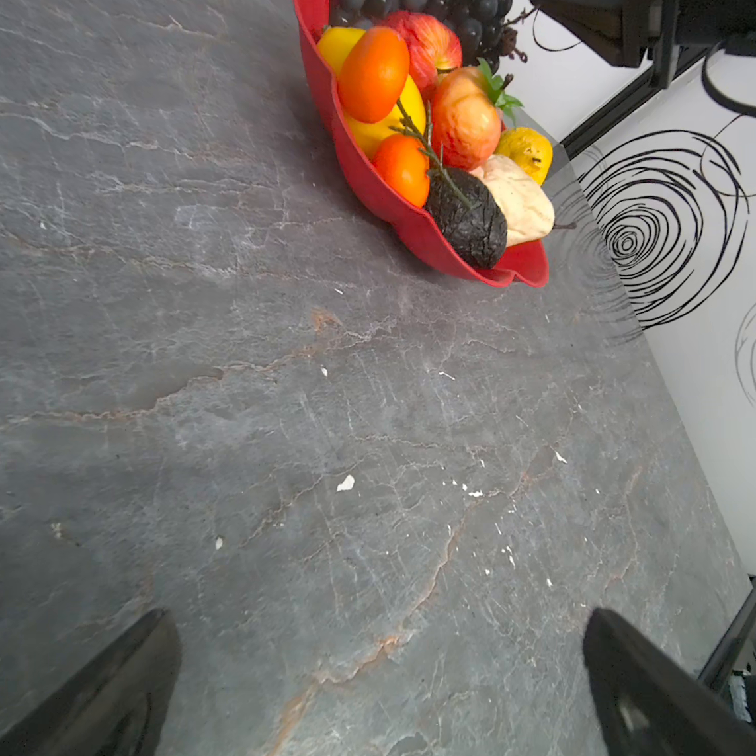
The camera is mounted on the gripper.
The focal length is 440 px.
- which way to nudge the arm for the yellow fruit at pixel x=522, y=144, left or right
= right
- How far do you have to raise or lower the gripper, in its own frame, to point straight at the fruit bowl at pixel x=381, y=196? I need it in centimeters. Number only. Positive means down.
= -5.9
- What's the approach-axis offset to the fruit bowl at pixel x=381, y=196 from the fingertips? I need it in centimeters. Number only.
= 20.9
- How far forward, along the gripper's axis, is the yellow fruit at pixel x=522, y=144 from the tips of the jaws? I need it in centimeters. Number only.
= 33.4
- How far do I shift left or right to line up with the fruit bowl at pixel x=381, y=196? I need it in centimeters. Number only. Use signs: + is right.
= +0.2
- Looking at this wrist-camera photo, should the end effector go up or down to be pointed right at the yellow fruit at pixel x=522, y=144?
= up
